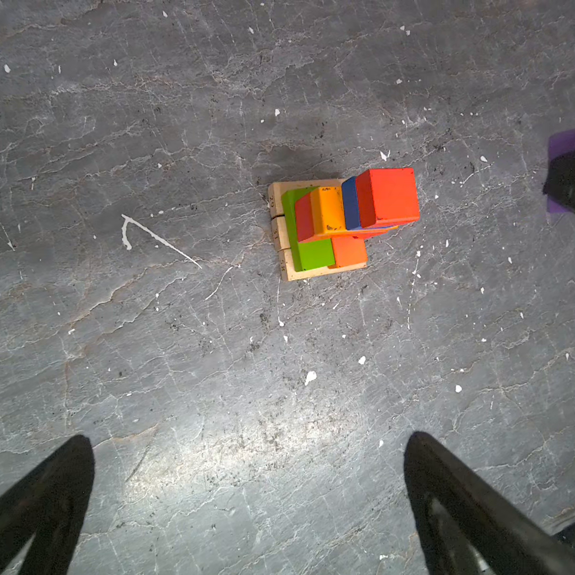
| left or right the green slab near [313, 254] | right |
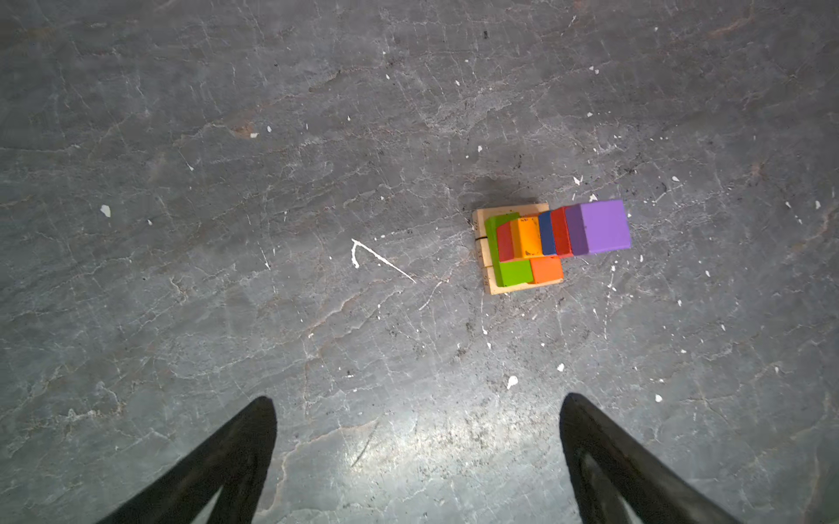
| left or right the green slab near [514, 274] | right |
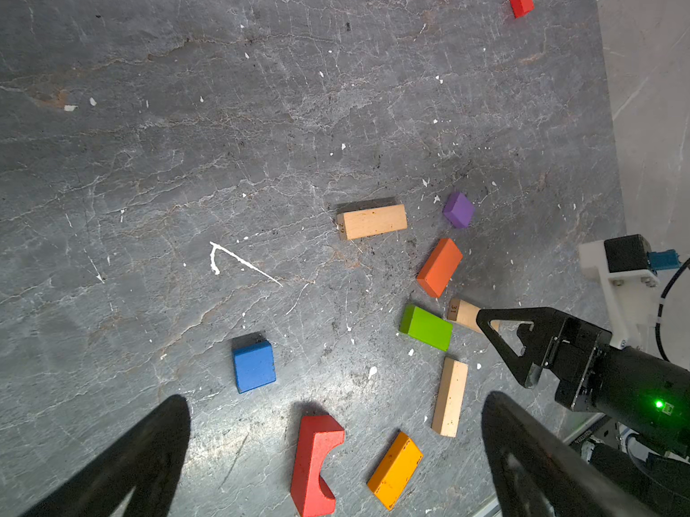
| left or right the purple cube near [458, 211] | right |
